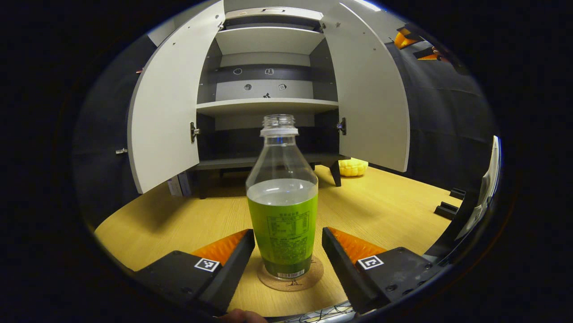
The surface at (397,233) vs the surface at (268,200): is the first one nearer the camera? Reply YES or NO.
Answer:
NO
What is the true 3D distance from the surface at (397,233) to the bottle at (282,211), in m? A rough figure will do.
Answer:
0.29 metres
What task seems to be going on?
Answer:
Picking up a bottle
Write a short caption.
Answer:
A gripper reaches toward a green-labelled bottle in front of an open cabinet.
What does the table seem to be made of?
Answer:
Light wood or wood laminate
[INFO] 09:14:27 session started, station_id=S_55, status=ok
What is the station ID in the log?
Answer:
The station ID is S_55.
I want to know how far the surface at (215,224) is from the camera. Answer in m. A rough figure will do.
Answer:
0.27 metres
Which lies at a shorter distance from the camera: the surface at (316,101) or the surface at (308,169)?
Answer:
the surface at (308,169)
